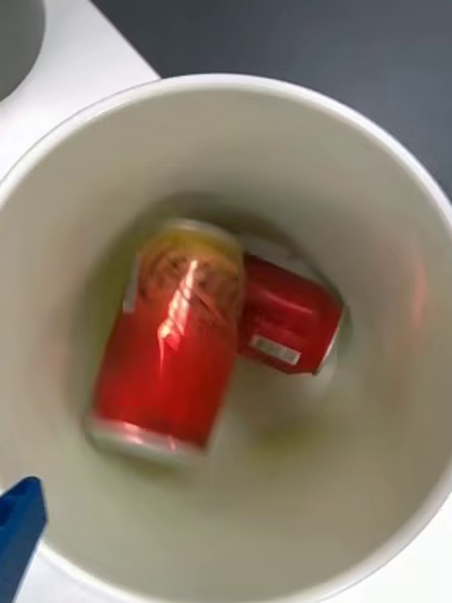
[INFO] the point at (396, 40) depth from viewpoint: 19.0 inches
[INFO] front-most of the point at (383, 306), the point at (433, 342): the point at (433, 342)
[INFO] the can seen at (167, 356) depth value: 12.2 inches
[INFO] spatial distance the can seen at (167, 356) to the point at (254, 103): 5.2 inches
